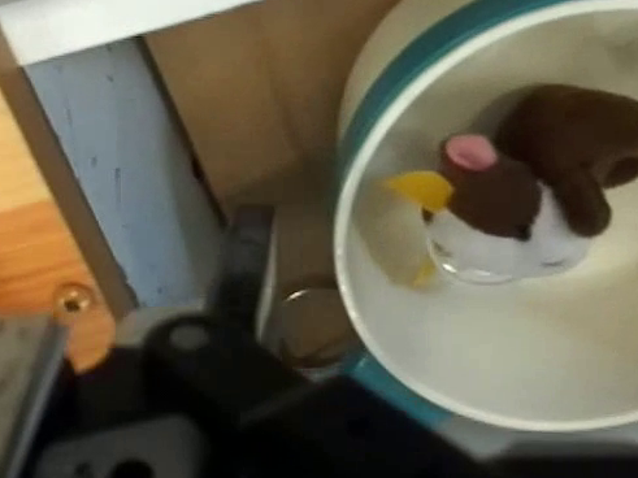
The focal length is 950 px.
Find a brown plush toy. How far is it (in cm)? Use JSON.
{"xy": [516, 205], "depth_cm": 24.2}
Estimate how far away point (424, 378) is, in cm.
24.6
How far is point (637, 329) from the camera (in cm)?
25.4
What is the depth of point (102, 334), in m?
0.20
